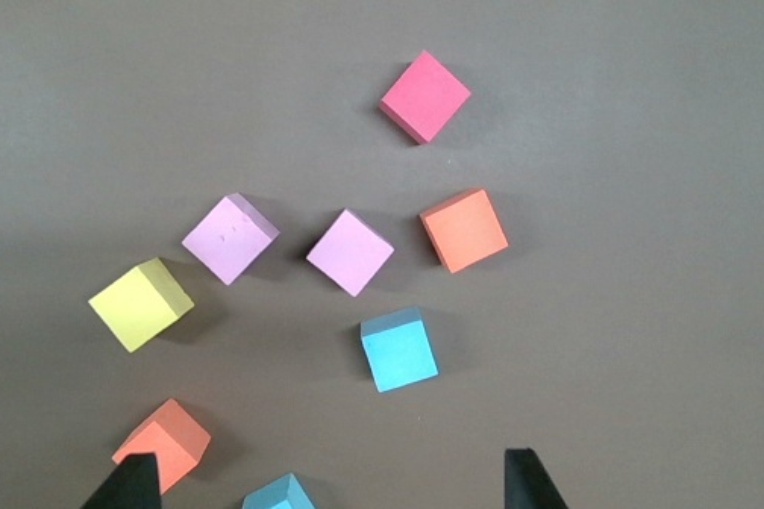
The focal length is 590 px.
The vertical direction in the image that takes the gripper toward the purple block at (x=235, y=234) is up.
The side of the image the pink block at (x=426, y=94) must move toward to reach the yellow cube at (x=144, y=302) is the left.
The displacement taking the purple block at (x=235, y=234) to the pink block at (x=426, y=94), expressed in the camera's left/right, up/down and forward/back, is 17.7 cm to the right, 12.7 cm up and 0.9 cm back.
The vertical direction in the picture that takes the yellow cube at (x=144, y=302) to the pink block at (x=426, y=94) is up.
